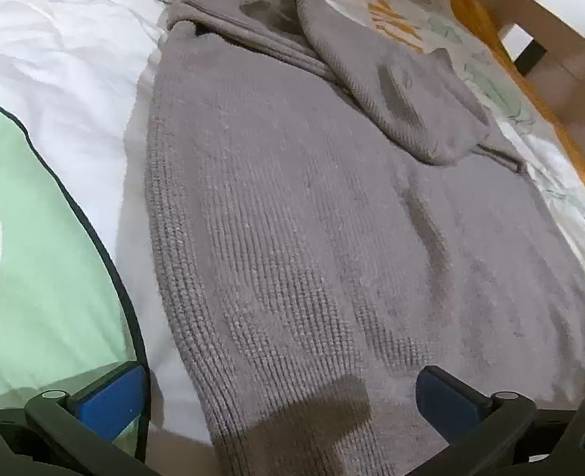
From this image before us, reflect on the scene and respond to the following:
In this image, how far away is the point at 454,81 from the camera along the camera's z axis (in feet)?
1.469

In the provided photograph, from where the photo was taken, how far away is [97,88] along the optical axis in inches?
7.69

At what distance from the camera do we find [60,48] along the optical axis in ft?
0.665

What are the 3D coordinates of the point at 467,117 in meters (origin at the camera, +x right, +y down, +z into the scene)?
(0.185, -0.130, 0.409)

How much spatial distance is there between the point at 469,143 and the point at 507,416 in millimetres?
350

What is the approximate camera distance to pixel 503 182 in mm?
375

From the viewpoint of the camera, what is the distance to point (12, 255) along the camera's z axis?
12.1 cm

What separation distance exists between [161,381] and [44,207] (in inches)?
3.08

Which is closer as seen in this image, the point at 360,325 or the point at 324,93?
the point at 360,325

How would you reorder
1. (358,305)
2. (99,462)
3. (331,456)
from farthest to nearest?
(358,305) > (331,456) > (99,462)

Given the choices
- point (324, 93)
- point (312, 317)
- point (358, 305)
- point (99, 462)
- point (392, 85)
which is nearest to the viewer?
point (99, 462)

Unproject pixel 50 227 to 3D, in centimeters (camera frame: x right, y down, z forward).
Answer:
(-8.6, -0.5, 13.4)

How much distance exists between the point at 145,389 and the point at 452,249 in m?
0.194

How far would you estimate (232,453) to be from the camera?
4.33 inches

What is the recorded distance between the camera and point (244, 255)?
0.156 meters

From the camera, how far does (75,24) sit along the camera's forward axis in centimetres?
22.4

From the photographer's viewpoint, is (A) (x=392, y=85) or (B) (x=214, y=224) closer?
(B) (x=214, y=224)

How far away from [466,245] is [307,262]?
139mm

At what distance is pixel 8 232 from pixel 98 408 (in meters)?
0.077

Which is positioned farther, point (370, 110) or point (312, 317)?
point (370, 110)

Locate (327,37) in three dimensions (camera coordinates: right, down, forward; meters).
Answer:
(0.030, -0.171, 0.332)

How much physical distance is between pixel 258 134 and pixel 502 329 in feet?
0.576

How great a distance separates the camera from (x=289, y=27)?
347mm
